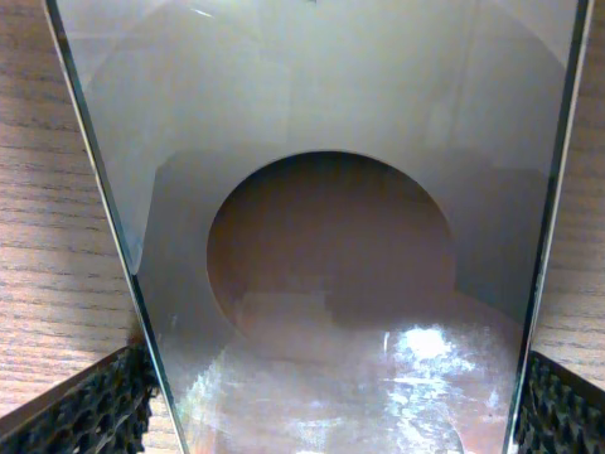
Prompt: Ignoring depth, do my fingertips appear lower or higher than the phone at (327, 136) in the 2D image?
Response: Lower

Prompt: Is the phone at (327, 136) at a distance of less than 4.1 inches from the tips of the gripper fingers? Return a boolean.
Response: True

